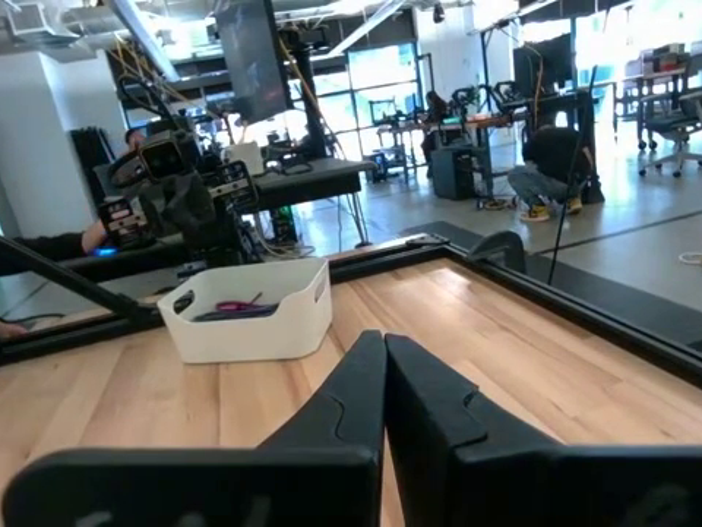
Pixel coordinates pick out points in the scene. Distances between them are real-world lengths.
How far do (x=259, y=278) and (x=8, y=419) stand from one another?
13.06 inches

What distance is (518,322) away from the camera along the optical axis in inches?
21.68

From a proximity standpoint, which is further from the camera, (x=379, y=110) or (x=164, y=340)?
(x=379, y=110)

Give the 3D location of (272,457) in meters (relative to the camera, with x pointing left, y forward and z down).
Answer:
(0.006, 0.035, 0.015)

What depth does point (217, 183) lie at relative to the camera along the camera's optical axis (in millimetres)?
593

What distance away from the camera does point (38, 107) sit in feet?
15.756

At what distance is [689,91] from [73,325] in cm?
547.9

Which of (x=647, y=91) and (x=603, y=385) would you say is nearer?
(x=603, y=385)

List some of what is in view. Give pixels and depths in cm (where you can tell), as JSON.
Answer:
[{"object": "bin", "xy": [249, 309]}, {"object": "table", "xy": [440, 330], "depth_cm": 56.1}]

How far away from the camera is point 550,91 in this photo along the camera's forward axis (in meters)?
4.160

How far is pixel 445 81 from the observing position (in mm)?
5053

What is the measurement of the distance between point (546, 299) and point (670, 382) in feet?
0.606

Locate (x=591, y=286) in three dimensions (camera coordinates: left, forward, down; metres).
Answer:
(-1.292, 2.561, 0.122)

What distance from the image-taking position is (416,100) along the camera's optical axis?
16.856 ft

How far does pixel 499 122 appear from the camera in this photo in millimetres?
4464

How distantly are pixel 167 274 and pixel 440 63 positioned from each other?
4706mm

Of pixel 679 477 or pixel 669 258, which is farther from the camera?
pixel 669 258

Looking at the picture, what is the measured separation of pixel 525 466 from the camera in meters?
0.042
